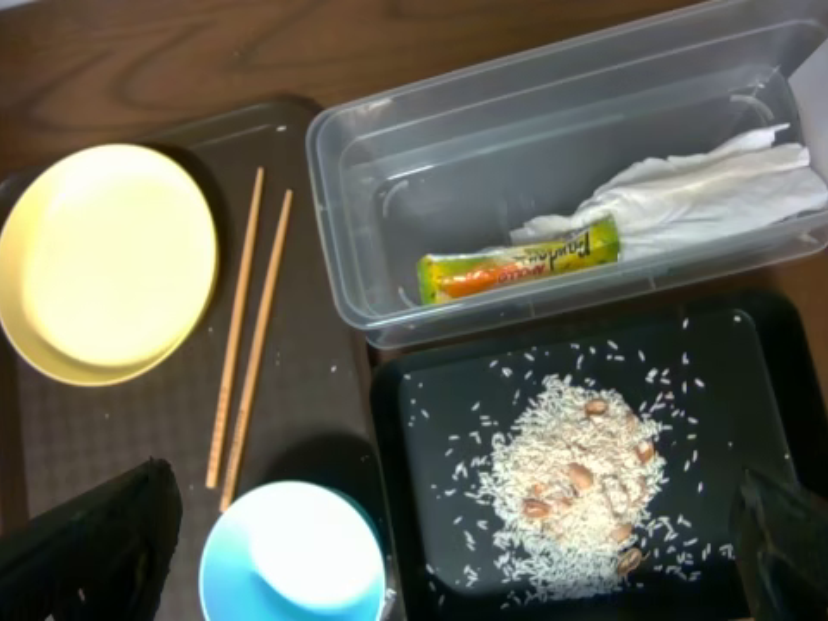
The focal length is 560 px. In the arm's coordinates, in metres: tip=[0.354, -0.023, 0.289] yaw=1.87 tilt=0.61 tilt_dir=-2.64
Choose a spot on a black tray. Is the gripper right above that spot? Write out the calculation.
Black tray: at (756, 407)
Going straight down, the gripper lands at: (506, 431)
Gap right in the picture ≈ 0.161 m
Gap up in the picture ≈ 0.017 m
Picture right, in the arm's axes = (cos(yaw), sin(yaw)) = (cos(1.87), sin(1.87)) = (-0.295, 0.956)
Picture up, in the arm's axes = (-sin(yaw), cos(yaw)) = (-0.956, -0.295)
Move = gap right · picture right + gap up · picture up = 0.161 · (-0.295, 0.956) + 0.017 · (-0.956, -0.295) = (-0.064, 0.149) m
Target = tip + move = (0.354, -0.023) + (-0.064, 0.149) = (0.290, 0.126) m
Distance to move = √((-0.064)² + 0.149²) = 0.162 m
Lined up (within 0.02 m)? 0.162 ≥ 0.02, so no
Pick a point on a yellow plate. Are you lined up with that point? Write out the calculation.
Yellow plate: at (104, 266)
Going straight down, the gripper lands at: (506, 431)
Gap right in the picture ≈ -0.314 m
Gap up in the picture ≈ 0.122 m
Picture right, in the arm's axes = (cos(yaw), sin(yaw)) = (cos(1.87), sin(1.87)) = (-0.295, 0.956)
Picture up, in the arm's axes = (-sin(yaw), cos(yaw)) = (-0.956, -0.295)
Move = gap right · picture right + gap up · picture up = -0.314 · (-0.295, 0.956) + 0.122 · (-0.956, -0.295) = (-0.024, -0.336) m
Target = tip + move = (0.354, -0.023) + (-0.024, -0.336) = (0.330, -0.359) m
Distance to move = √((-0.024)² + (-0.336)²) = 0.337 m
Lined up (within 0.02 m)? 0.337 ≥ 0.02, so no
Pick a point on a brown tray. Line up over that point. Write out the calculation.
Brown tray: at (94, 430)
Going straight down, the gripper lands at: (506, 431)
Gap right in the picture ≈ -0.311 m
Gap up in the picture ≈ -0.005 m
Picture right, in the arm's axes = (cos(yaw), sin(yaw)) = (cos(1.87), sin(1.87)) = (-0.295, 0.956)
Picture up, in the arm's axes = (-sin(yaw), cos(yaw)) = (-0.956, -0.295)
Move = gap right · picture right + gap up · picture up = -0.311 · (-0.295, 0.956) + (-0.005) · (-0.956, -0.295) = (0.097, -0.296) m
Target = tip + move = (0.354, -0.023) + (0.097, -0.296) = (0.451, -0.319) m
Distance to move = √(0.097² + (-0.296)²) = 0.311 m
Lined up to begin with (within 0.02 m)? 0.311 ≥ 0.02, so no
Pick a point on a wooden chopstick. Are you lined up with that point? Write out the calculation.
Wooden chopstick: at (285, 213)
Going straight down, the gripper lands at: (506, 431)
Gap right in the picture ≈ -0.165 m
Gap up in the picture ≈ 0.159 m
Picture right, in the arm's axes = (cos(yaw), sin(yaw)) = (cos(1.87), sin(1.87)) = (-0.295, 0.956)
Picture up, in the arm's axes = (-sin(yaw), cos(yaw)) = (-0.956, -0.295)
Move = gap right · picture right + gap up · picture up = -0.165 · (-0.295, 0.956) + 0.159 · (-0.956, -0.295) = (-0.103, -0.205) m
Target = tip + move = (0.354, -0.023) + (-0.103, -0.205) = (0.251, -0.228) m
Distance to move = √((-0.103)² + (-0.205)²) = 0.229 m
Lined up (within 0.02 m)? 0.229 ≥ 0.02, so no
